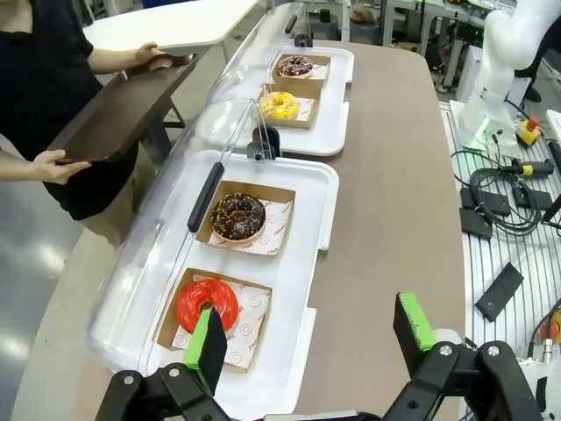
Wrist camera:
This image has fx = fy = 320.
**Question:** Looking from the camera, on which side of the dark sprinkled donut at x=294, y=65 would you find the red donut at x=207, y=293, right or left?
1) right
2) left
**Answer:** 2) left

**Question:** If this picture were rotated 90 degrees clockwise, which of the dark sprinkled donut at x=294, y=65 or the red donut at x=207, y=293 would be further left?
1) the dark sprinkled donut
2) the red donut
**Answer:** 2) the red donut

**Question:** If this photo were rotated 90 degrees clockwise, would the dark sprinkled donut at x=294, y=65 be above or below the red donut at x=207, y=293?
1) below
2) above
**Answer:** 1) below

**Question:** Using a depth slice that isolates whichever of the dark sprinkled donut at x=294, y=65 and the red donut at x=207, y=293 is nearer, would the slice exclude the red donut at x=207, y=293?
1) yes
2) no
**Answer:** 2) no

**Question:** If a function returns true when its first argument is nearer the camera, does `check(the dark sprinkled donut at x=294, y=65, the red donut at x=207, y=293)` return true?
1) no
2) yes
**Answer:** 1) no

